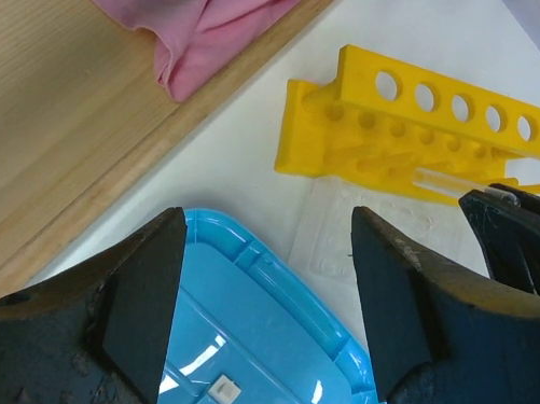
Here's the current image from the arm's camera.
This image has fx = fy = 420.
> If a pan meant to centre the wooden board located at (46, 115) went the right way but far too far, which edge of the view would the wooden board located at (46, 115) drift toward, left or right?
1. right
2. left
1
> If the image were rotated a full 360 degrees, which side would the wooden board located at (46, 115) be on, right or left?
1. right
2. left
2
